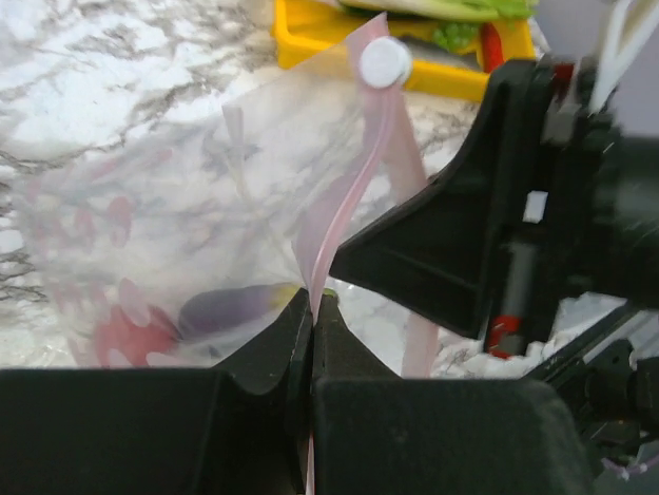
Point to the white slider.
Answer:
(384, 62)

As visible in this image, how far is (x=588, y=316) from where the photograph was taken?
53.0 centimetres

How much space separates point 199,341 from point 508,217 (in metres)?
0.305

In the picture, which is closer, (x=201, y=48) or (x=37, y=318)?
(x=37, y=318)

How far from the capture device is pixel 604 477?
51.5cm

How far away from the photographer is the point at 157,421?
31 millimetres

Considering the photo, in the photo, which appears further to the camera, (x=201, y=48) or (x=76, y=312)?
(x=201, y=48)

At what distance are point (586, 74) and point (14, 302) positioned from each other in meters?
0.429

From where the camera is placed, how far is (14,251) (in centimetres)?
36.2

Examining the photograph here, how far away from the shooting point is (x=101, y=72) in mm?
428

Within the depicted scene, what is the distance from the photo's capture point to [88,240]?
1.252ft

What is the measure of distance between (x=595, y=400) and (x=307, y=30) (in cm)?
59.7

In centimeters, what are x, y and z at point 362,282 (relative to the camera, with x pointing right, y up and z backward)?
(1.6, -1.7, -19.9)

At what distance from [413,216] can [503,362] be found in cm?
41.7

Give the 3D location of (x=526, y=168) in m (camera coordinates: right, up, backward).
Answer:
(0.061, 0.025, -0.128)

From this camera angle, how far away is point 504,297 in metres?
0.143

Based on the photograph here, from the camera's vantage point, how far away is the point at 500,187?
13.3 cm

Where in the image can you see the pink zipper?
[340,195]
